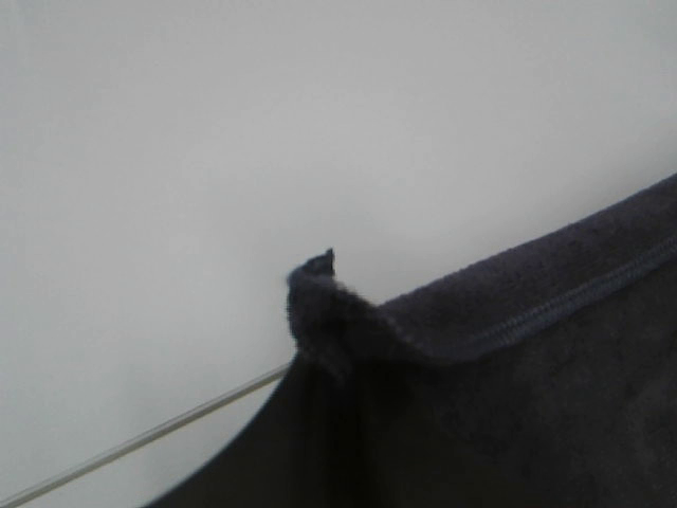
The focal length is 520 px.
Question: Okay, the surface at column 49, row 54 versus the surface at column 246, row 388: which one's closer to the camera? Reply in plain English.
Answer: It's the surface at column 246, row 388.

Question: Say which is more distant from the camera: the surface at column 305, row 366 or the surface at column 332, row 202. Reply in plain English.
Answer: Looks like the surface at column 332, row 202.

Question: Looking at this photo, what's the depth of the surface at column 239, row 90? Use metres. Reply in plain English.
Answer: 0.370m.

